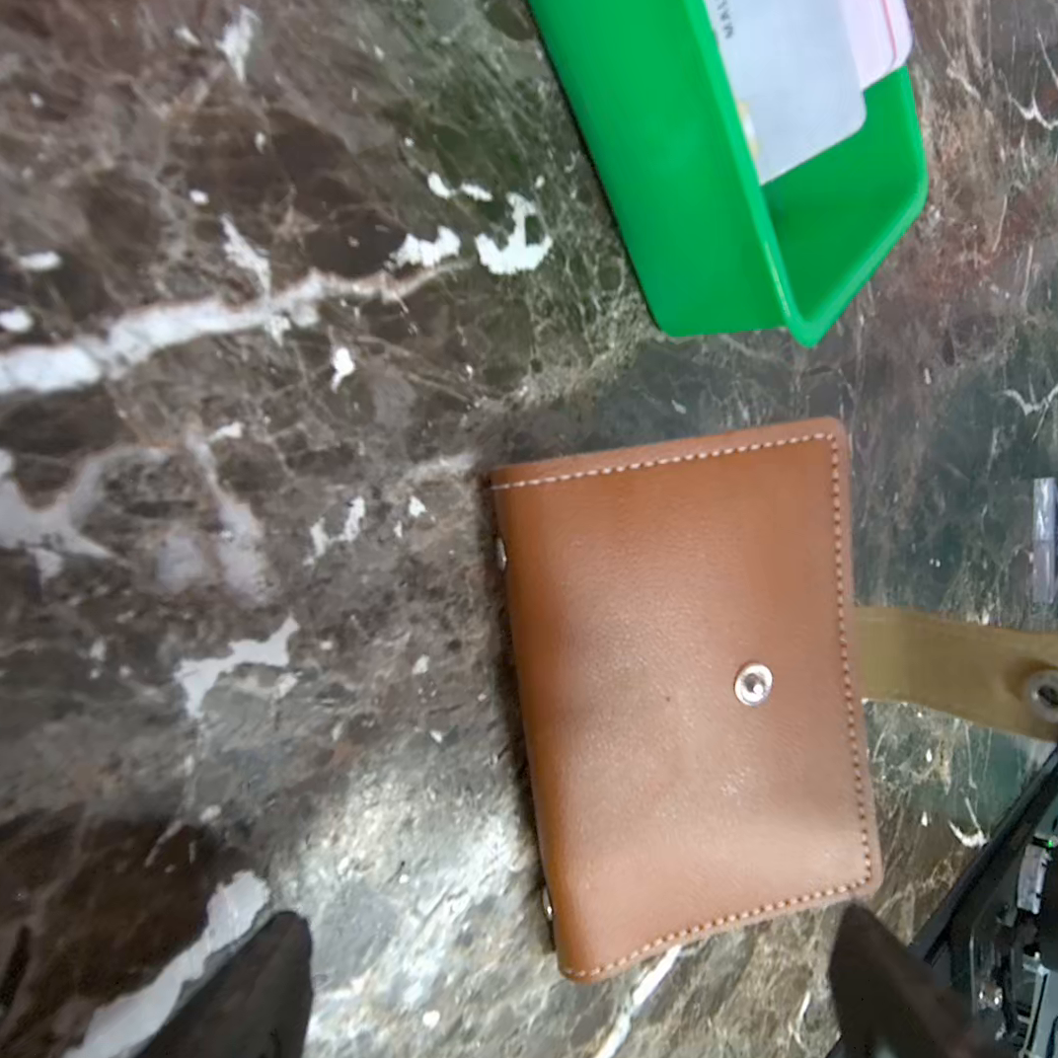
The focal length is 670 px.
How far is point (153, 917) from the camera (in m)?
0.098
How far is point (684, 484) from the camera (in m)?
0.134
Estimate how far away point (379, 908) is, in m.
0.123
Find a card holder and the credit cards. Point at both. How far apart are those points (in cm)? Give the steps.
Card holder: at (683, 690), depth: about 14.0 cm
Credit cards: at (803, 75), depth: about 14.3 cm
Difference in the image plane: about 12.6 cm
Depth difference = 14.3 - 14.0 = 0.3 cm
Straight-line distance = sqrt(difference in the image plane^2 + depth difference^2) = sqrt(12.6^2 + 0.3^2) = 12.6 cm
